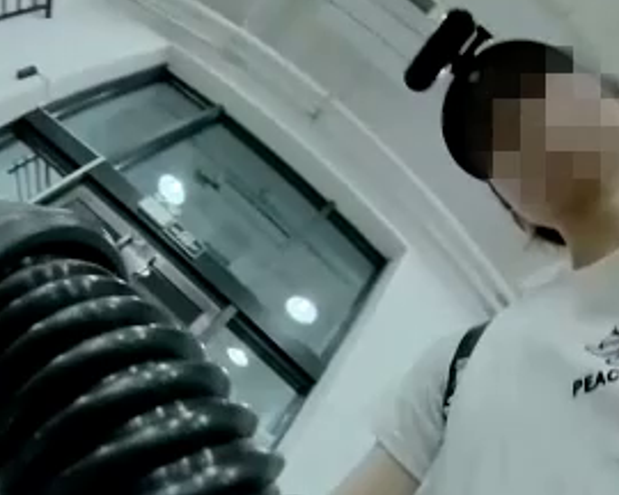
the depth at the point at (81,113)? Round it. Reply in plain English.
From where the picture was taken, the point at (81,113) is about 11 ft away.
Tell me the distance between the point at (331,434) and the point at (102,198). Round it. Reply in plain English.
The 3D distance between the point at (331,434) and the point at (102,198) comes to 9 ft.
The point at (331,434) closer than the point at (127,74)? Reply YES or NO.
YES
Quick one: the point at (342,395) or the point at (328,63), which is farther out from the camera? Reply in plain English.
Between the point at (342,395) and the point at (328,63), the one that lies farther from the camera is the point at (328,63).
